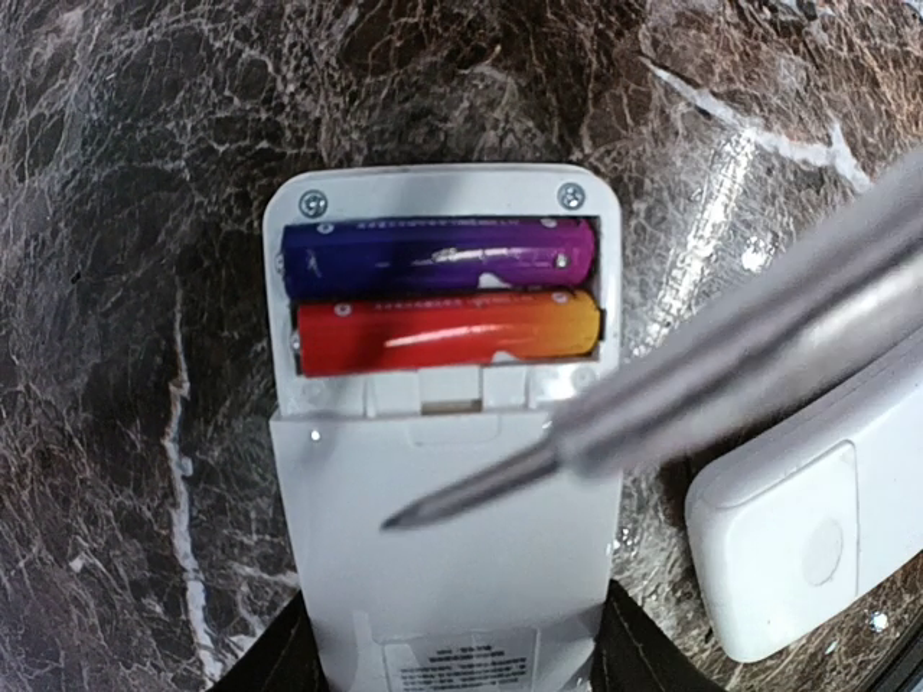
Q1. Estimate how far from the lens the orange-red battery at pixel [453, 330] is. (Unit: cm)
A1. The orange-red battery at pixel [453, 330] sits about 6.6 cm away.

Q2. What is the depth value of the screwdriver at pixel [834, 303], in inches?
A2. The depth is 3.2 in.

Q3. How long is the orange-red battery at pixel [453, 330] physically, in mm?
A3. Best guess, 42 mm.

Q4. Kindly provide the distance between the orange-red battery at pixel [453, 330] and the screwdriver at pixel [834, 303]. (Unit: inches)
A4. The distance is about 3.2 in.

